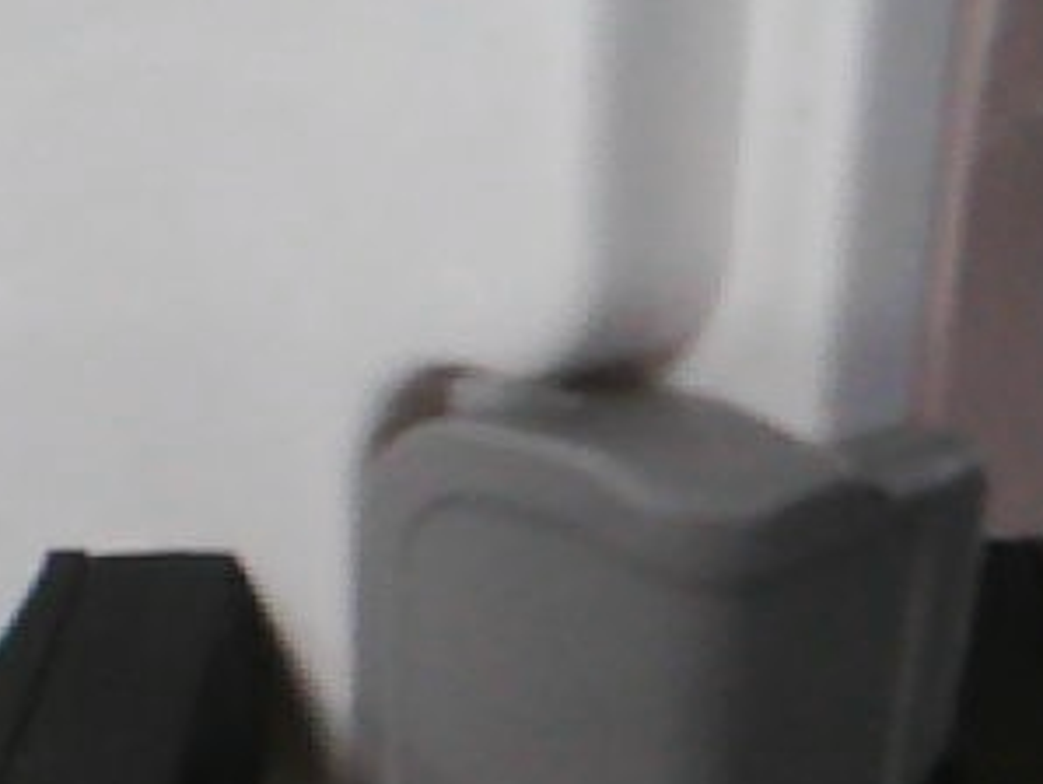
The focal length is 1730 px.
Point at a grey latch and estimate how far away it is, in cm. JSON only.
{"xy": [666, 624], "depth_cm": 8.4}
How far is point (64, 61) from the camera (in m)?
0.12
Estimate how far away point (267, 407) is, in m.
0.11
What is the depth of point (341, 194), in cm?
10.5
